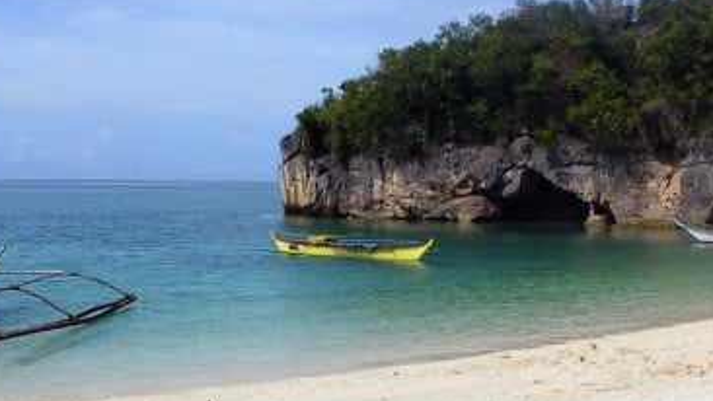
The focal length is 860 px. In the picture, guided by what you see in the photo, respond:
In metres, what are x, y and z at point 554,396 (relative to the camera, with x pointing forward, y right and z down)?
(10.20, 2.37, 2.35)

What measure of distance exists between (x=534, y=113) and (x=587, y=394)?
126ft

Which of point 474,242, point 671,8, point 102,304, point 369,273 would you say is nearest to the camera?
point 102,304

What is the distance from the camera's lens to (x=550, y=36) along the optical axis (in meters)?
48.8

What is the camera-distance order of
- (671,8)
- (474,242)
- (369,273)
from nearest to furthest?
(369,273) → (474,242) → (671,8)

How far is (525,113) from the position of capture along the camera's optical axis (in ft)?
155

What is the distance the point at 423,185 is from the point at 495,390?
40.1 m

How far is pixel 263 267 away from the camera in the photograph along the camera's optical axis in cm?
2848

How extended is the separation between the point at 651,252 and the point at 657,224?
495 inches

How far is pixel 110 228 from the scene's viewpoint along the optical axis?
166 ft

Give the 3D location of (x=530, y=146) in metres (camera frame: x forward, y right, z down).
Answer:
(47.31, 9.57, -2.92)

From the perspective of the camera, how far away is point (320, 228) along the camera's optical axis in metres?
49.2

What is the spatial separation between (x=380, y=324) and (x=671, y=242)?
2283 centimetres

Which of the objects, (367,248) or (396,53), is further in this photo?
(396,53)

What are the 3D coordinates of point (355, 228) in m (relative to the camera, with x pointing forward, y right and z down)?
(48.35, -0.06, 1.61)

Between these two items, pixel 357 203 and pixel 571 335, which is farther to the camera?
pixel 357 203

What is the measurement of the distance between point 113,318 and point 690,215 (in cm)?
3268

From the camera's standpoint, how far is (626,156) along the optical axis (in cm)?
4539

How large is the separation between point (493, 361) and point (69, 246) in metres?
29.5

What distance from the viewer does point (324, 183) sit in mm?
55182

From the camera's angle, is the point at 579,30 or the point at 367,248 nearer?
the point at 367,248

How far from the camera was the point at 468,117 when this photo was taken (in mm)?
49016

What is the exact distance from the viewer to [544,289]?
22.5 m
